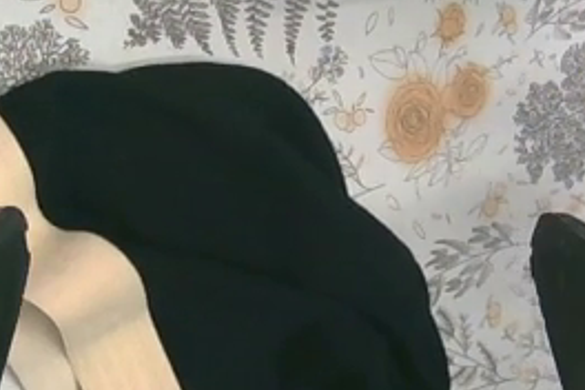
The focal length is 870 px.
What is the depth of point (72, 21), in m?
0.335
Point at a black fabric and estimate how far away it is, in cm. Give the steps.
Pixel: (291, 309)
Endpoints: (158, 330), (363, 210)
Size in the image = √((363 - 158)² + (330 - 210)²) = 238 px
True size ≈ 10.6 cm
Depth = focal length · true size / size in the image = 870 · 10.6 / 238 = 38.7 cm
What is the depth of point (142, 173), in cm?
34.0
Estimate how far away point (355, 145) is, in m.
0.422
